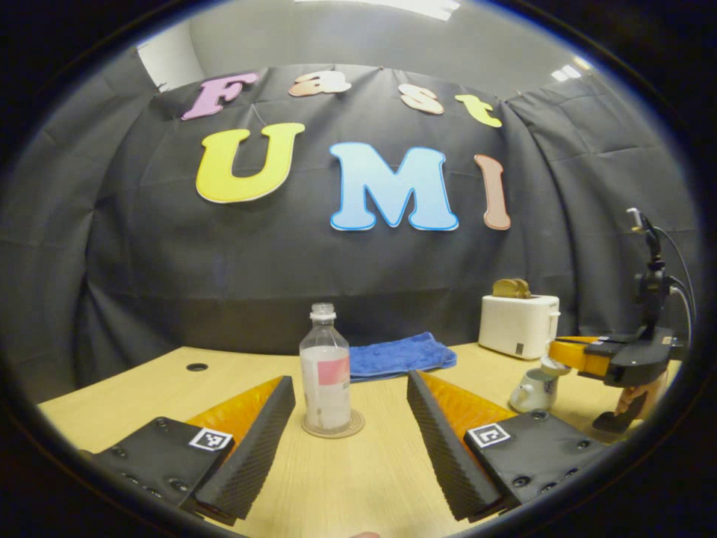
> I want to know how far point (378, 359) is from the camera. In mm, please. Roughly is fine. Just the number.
513
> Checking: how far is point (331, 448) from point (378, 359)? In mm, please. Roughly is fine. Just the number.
305
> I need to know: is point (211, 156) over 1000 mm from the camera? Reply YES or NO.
NO.
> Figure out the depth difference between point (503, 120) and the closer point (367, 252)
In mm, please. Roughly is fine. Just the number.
163
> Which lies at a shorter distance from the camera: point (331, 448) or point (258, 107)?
point (331, 448)
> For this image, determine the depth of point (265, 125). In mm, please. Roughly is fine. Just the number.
625
